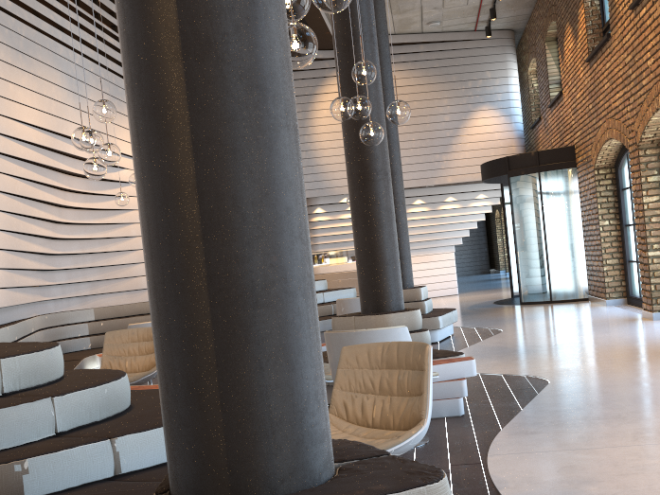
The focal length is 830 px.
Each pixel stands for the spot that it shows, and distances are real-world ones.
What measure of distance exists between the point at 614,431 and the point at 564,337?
504 centimetres

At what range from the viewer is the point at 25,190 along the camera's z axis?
8.40 meters

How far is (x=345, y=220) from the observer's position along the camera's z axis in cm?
2003

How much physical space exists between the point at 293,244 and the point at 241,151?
0.73 ft

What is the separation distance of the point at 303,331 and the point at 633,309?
38.4 ft

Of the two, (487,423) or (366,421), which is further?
(487,423)

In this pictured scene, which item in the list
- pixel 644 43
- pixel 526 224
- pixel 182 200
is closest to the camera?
pixel 182 200

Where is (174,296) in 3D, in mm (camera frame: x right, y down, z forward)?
(-324, 103, 1729)

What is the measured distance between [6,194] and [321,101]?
12.2 metres

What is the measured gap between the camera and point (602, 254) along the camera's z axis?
13576 millimetres

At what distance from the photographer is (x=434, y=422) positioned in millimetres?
5763

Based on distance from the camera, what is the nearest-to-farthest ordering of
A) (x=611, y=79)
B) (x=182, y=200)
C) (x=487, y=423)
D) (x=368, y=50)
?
1. (x=182, y=200)
2. (x=487, y=423)
3. (x=368, y=50)
4. (x=611, y=79)

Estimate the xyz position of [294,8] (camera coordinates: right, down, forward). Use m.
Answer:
(-0.13, -0.88, 3.14)

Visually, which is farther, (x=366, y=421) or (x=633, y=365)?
(x=633, y=365)

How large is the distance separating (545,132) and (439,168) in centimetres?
259

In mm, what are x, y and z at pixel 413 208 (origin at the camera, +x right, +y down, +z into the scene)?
(2023, -936, 20488)

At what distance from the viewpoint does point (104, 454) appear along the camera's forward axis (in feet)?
11.1

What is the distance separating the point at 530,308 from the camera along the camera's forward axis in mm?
14727

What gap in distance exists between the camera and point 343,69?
710cm

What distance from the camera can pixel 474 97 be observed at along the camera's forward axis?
64.9ft

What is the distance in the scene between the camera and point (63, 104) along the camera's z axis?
30.4 feet

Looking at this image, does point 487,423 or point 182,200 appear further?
point 487,423

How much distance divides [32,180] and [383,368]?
5.81 meters
